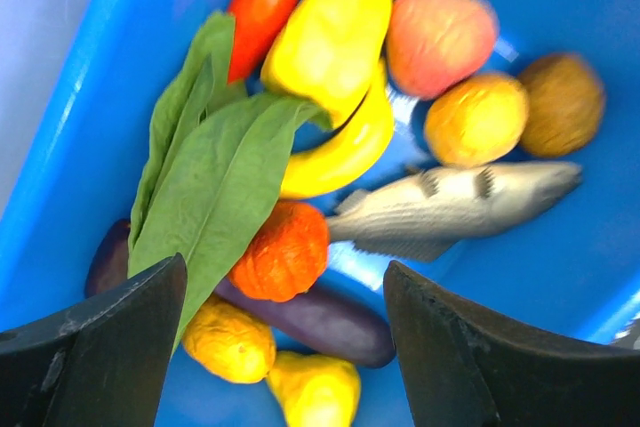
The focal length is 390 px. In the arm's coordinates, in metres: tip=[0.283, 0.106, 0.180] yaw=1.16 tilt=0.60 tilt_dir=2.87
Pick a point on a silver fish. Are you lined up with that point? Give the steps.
Silver fish: at (445, 205)
Going straight down, the gripper lands at: (305, 192)
Error right in the picture ≈ 0.096 m
Error up in the picture ≈ -0.006 m
Picture right, in the arm's axes = (cos(yaw), sin(yaw)) = (cos(1.16), sin(1.16)) = (0.399, 0.917)
Picture up, in the arm's axes = (-sin(yaw), cos(yaw)) = (-0.917, 0.399)
Move = error right × picture right + error up × picture up = 0.096 × (0.399, 0.917) + (-0.006) × (-0.917, 0.399) = (0.044, 0.086) m
New position = tip + move = (0.283, 0.106) + (0.044, 0.086) = (0.327, 0.192) m
Distance to move = √(0.044² + 0.086²) = 0.097 m
Lined up (within 0.02 m)? 0.097 ≥ 0.02, so no
